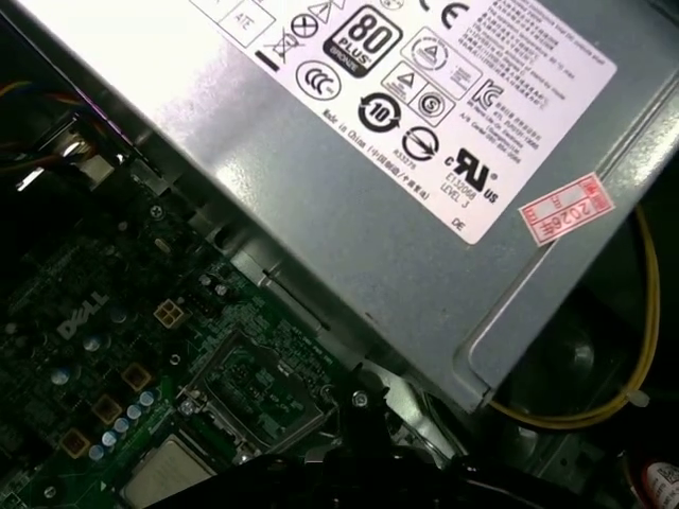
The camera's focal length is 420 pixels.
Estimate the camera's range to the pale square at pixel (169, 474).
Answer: ~18.0 cm
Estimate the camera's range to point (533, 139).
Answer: ~6.8 cm
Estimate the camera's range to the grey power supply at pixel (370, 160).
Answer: ~6.6 cm
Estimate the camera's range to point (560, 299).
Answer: ~6.5 cm
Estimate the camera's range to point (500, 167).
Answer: ~6.7 cm
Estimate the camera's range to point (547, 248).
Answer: ~6.6 cm
